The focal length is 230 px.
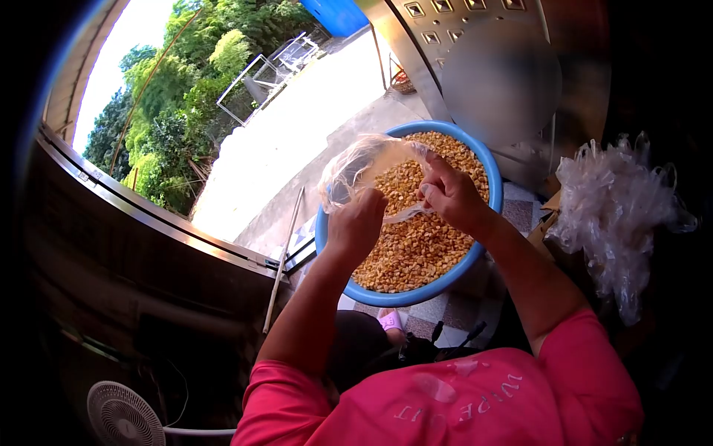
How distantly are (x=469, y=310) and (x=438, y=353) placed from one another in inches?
18.91

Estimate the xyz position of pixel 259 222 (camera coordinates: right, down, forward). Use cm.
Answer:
(-121.8, -7.7, 233.6)

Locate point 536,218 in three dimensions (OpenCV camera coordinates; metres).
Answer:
(0.670, -0.044, 0.737)

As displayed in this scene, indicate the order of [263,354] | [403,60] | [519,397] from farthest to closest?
1. [403,60]
2. [263,354]
3. [519,397]

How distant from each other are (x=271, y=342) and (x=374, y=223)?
23.9 cm

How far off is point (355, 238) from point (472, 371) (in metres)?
0.234

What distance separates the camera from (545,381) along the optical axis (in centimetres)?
13.5

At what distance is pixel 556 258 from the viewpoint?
1.219ft

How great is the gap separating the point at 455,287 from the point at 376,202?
2.019 ft

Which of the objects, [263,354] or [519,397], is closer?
[519,397]

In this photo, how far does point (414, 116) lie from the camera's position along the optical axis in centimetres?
168.1

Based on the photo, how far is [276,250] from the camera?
69.13 inches

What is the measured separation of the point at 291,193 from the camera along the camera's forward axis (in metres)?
2.233

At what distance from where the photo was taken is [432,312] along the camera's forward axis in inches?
32.50

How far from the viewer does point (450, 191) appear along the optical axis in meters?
0.282

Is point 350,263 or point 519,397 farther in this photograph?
point 350,263

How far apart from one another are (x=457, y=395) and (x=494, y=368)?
52 mm

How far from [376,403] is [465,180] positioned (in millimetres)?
299

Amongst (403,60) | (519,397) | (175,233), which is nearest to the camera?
(519,397)

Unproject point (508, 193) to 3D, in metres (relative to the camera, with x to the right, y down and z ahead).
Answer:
(0.581, -0.148, 0.814)

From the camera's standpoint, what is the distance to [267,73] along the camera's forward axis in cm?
601.3

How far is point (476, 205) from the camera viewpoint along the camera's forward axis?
270mm
